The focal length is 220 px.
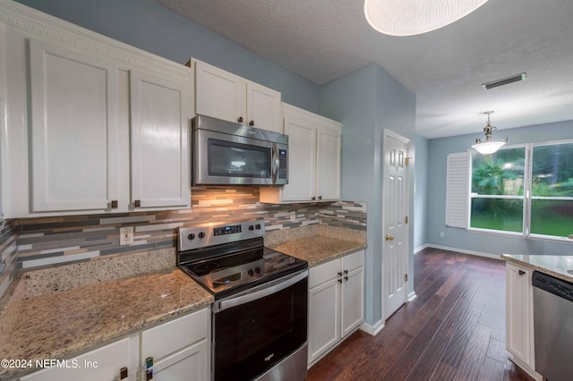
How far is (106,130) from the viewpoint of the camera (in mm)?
1156

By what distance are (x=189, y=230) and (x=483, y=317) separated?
11.3ft

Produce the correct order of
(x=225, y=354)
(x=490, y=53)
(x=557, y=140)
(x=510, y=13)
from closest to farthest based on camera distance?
(x=225, y=354), (x=510, y=13), (x=490, y=53), (x=557, y=140)

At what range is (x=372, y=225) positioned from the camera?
230 cm

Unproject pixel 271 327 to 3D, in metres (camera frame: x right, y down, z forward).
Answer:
(-0.10, 0.92, 1.48)

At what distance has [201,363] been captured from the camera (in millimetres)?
1188

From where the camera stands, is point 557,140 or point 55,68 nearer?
point 55,68

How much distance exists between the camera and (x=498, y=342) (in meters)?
2.20

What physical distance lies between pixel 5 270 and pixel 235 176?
1165mm

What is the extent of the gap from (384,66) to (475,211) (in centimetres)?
459

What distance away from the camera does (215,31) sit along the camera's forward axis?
189 cm

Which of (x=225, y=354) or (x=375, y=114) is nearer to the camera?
(x=225, y=354)

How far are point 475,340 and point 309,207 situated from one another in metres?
2.13

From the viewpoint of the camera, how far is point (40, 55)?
1.00 meters

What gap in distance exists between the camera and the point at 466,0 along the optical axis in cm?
79

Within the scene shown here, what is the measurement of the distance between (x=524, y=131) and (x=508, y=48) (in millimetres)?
3634

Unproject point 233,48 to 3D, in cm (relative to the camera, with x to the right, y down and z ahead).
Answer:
(-49, -130, 203)

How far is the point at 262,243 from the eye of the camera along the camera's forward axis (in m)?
2.09

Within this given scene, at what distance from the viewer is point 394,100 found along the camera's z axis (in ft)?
8.55

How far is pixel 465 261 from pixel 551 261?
339cm

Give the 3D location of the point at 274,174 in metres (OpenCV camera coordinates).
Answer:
(-0.10, -0.13, 1.83)

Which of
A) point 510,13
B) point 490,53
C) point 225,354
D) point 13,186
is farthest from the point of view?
point 490,53

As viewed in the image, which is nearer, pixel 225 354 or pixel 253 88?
pixel 225 354
